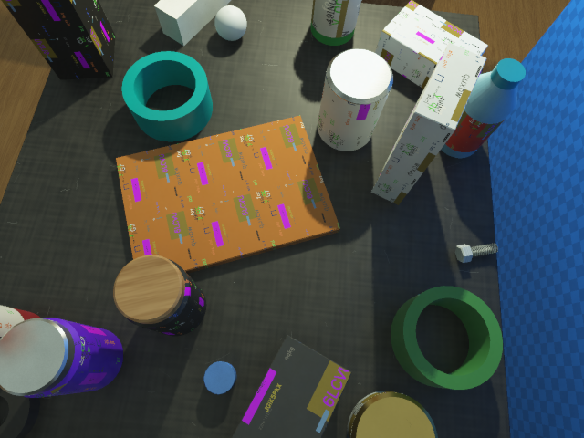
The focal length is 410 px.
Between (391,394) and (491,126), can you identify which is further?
(491,126)

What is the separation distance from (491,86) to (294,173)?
0.782 feet

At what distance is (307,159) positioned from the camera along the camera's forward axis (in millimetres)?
518

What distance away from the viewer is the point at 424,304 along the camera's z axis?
425mm

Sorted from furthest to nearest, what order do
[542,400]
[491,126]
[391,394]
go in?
[542,400], [491,126], [391,394]

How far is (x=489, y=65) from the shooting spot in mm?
1387

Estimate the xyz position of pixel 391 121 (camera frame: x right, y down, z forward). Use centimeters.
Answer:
(13.6, -13.2, 55.6)

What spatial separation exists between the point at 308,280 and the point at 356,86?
0.733ft

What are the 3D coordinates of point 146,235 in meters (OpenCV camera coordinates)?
(-0.169, 0.020, 0.475)

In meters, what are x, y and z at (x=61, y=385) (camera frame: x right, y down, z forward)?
(-0.187, 0.135, 0.331)

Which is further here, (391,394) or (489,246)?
(489,246)

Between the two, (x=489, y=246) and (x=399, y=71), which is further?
(x=399, y=71)

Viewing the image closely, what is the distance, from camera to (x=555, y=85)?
619mm

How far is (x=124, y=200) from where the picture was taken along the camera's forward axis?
48.9 centimetres

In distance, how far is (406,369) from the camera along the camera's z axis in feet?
1.436

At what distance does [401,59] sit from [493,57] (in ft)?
3.438

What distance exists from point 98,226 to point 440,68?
41.2cm

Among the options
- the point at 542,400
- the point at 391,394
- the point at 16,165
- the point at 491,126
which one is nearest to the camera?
the point at 391,394

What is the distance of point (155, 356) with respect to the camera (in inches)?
17.41

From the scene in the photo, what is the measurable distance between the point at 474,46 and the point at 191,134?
1.288 ft

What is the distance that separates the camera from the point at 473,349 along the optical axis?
44.6cm

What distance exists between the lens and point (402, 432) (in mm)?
394

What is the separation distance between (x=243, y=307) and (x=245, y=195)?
132 mm
